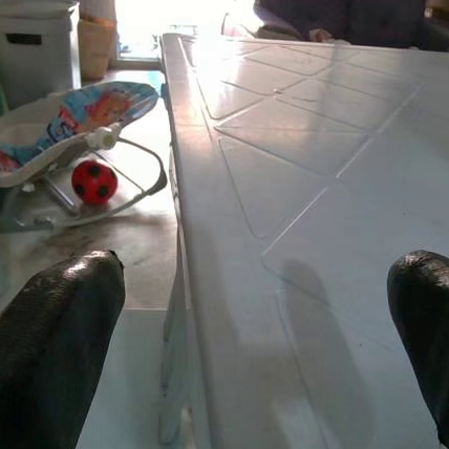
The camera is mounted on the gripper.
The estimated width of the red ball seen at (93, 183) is 14.1 cm.
